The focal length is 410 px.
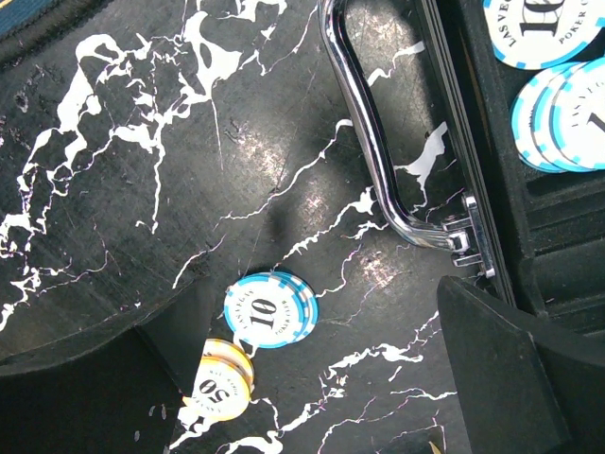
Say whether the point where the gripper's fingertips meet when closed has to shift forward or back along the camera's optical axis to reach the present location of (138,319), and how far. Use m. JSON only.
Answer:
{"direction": "back", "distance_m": 0.047}

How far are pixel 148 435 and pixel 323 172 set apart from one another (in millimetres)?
123

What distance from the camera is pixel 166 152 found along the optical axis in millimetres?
195

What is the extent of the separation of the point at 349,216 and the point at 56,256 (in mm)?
158

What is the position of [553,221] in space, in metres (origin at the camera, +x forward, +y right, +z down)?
(0.165, 0.106, -0.002)

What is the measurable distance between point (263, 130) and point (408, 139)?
6.4 cm

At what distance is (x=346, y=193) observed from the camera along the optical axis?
0.19 m

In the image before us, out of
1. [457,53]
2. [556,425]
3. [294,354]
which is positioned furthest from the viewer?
[294,354]

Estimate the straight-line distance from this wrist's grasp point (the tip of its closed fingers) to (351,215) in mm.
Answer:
50

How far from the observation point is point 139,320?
0.10 m

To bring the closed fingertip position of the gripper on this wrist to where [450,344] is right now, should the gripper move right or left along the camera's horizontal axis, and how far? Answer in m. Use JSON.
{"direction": "right", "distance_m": 0.040}

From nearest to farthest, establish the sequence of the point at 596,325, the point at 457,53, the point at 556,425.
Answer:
the point at 556,425 < the point at 457,53 < the point at 596,325

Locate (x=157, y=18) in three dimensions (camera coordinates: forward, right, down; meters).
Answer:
(0.177, -0.061, -0.088)

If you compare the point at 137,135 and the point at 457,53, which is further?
the point at 137,135

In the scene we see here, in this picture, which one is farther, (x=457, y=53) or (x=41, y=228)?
(x=41, y=228)

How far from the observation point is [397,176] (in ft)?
0.59

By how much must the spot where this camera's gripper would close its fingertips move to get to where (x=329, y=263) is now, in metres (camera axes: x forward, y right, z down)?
(0.050, 0.005, -0.003)

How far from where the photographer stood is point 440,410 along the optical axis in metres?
0.21

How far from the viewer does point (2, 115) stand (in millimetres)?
204

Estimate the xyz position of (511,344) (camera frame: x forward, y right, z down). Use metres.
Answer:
(0.086, 0.046, 0.026)

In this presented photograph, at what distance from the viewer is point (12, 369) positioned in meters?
0.07

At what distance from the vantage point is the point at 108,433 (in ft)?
0.27

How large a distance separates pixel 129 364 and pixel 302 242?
0.381 feet

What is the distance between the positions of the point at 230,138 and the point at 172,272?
77 mm

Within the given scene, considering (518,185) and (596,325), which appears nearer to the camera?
(518,185)

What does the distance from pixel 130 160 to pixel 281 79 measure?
82 millimetres

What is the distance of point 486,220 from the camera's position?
0.14 meters
